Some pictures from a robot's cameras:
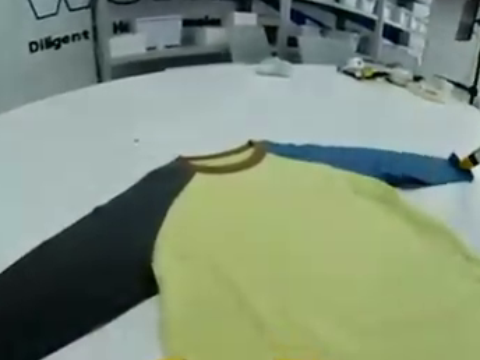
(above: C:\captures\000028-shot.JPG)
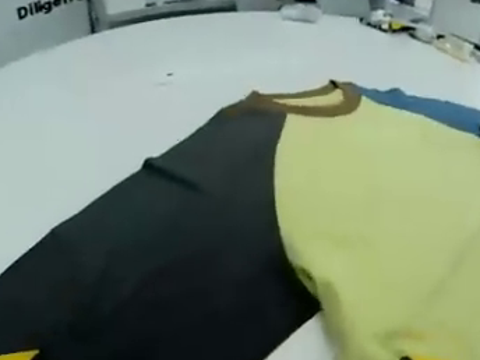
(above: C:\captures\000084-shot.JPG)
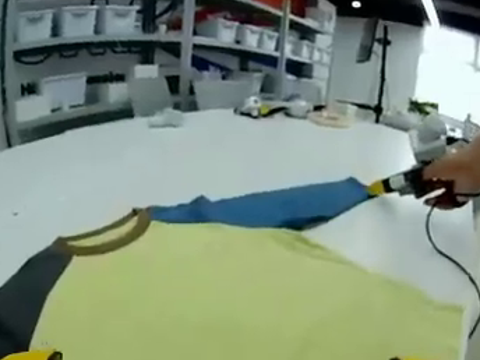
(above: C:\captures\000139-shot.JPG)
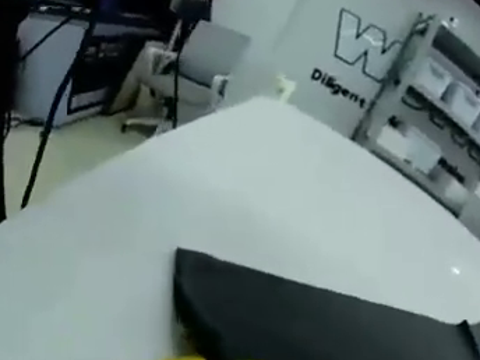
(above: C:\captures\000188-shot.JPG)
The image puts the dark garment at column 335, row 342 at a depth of 165 mm.
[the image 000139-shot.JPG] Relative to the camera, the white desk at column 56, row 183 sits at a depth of 500 mm.
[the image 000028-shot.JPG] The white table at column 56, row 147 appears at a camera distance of 469 mm.
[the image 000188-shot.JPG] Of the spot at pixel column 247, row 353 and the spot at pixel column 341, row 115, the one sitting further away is the spot at pixel column 341, row 115.
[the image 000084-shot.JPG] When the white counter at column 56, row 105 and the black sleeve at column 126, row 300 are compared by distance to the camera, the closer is the black sleeve.
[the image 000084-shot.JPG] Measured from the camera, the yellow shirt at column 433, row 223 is 171 mm away.
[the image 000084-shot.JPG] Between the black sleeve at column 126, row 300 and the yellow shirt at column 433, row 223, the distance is 195 mm.
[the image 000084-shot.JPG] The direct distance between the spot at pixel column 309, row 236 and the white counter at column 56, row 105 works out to 328 mm.
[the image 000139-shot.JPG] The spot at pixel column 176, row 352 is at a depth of 199 mm.
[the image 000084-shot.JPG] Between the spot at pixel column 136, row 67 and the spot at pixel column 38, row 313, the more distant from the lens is the spot at pixel column 136, row 67.
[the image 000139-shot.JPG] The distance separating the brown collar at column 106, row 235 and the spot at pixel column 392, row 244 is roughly 393 mm.
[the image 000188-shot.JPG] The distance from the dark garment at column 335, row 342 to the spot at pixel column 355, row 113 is 2597 mm.
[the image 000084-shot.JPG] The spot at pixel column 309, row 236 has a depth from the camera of 157 mm.
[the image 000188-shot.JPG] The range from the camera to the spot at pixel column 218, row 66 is 2079 mm.
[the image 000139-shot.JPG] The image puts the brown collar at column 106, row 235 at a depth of 344 mm.
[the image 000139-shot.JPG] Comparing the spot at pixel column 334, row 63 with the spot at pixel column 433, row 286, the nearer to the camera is the spot at pixel column 433, row 286.
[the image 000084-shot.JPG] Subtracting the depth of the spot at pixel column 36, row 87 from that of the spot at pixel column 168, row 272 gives -248 mm.
